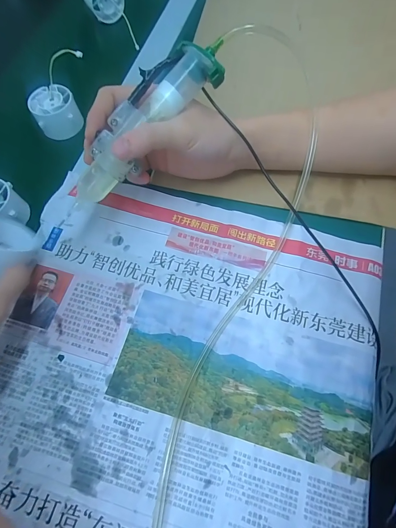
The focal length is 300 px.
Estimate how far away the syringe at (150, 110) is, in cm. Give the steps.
Endpoints: (77, 187), (217, 48)
Physical size ≈ 16.9 cm
Apparent size = √((217 - 77)² + (187 - 48)²) = 197 px
Depth = focal length × physical size / apparent size = 300 × 16.9 / 197 = 25.7 cm
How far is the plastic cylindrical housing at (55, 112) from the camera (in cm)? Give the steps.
Endpoints: (42, 86), (68, 139)
Physical size ≈ 7.1 cm
Apparent size = √((68 - 42)² + (139 - 86)²) = 59 px
Depth = focal length × physical size / apparent size = 300 × 7.1 / 59 = 36.1 cm
